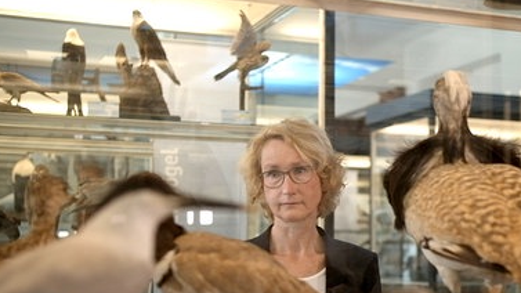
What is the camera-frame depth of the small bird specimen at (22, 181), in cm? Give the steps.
Opposite edges: (28, 155), (16, 214)
Actual span across the view ≈ 9.9 cm
Apparent span = √((28 − 16)² + (214 − 155)²) = 60 px
Focal length ≈ 860 px
Distance = focal length × actual span ÷ apparent span = 860 × 9.9 ÷ 60 = 141.9 cm
